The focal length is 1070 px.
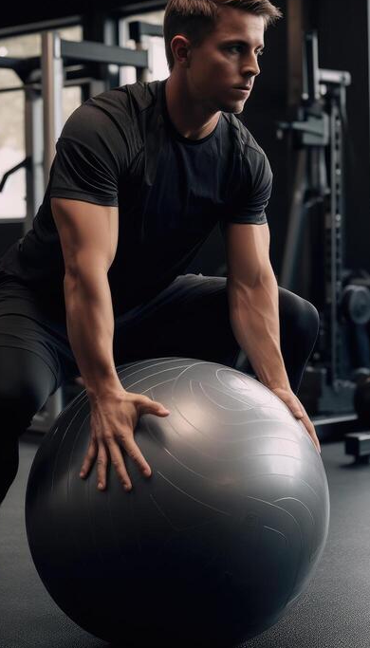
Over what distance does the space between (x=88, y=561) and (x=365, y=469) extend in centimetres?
221

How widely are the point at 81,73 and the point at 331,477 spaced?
2271 mm

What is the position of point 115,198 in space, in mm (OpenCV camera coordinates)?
(-121, -218, 1864)

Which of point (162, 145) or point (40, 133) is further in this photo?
point (40, 133)

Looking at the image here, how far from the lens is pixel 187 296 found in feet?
7.24

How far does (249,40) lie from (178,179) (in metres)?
0.30

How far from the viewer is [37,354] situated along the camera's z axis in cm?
194

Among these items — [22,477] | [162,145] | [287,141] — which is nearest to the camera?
[162,145]

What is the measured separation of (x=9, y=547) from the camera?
2.68 m

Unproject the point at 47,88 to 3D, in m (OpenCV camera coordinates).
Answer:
(-0.56, -0.96, 4.37)

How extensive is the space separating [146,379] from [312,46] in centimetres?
321

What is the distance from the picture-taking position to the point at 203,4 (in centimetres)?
185

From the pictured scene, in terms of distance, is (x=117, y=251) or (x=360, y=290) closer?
(x=117, y=251)

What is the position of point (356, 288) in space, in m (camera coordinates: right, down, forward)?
(0.77, -0.16, 4.84)

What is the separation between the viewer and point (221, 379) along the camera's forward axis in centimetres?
179

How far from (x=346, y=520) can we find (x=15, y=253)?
1316 mm

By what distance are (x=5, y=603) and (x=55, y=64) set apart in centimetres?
271

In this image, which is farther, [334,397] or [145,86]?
[334,397]

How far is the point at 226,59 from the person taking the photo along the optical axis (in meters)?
1.86

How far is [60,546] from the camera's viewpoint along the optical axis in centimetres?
172

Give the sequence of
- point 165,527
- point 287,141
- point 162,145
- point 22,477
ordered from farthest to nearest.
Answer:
1. point 287,141
2. point 22,477
3. point 162,145
4. point 165,527

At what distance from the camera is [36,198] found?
15.2ft

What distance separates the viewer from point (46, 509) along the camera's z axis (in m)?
1.75
